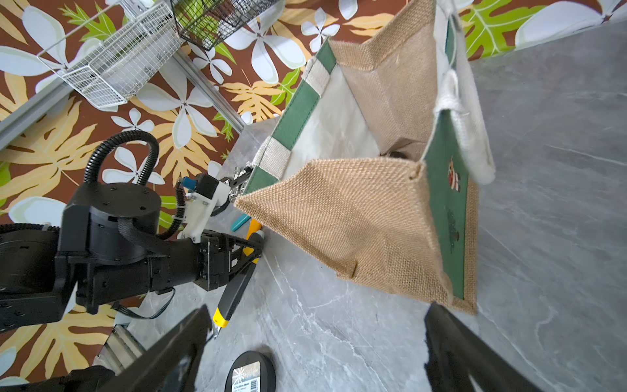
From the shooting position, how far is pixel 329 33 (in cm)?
54.1

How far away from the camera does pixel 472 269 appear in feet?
0.907

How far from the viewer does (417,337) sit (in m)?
0.272

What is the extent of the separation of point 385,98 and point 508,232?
0.736 ft

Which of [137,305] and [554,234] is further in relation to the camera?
[137,305]

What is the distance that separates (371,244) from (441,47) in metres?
0.215

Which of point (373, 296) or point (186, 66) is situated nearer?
point (373, 296)

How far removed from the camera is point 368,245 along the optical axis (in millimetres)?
300

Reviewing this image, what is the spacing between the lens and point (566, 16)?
0.390 metres

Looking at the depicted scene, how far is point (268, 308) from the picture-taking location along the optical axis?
398mm

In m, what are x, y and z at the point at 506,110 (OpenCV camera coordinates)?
(0.325, -0.133, 0.368)

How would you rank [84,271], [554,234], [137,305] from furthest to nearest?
[137,305], [554,234], [84,271]

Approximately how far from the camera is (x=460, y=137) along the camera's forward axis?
14.0 centimetres

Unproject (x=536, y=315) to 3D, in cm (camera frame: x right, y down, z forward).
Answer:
(23.7, 11.9, 23.2)

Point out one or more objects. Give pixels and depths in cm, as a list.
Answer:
- black-and-yellow art knife (236, 292): 36.8 cm

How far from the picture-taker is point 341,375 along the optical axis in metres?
0.291

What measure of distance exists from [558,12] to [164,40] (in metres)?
0.837

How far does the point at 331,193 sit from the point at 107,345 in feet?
2.546
